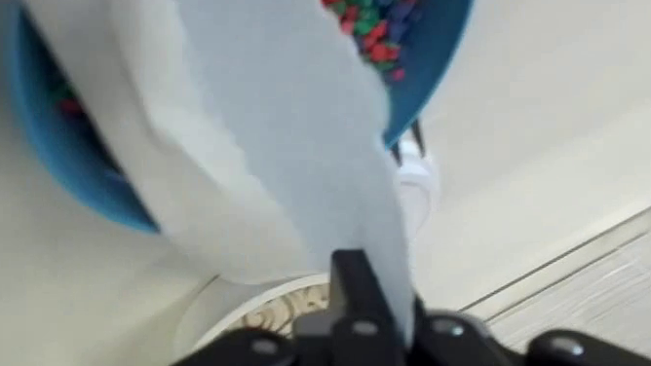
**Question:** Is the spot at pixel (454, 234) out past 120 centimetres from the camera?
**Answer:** No.

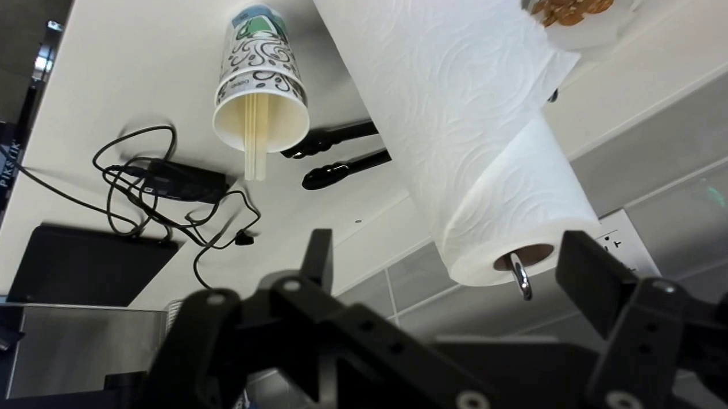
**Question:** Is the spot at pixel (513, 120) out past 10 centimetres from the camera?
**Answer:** Yes.

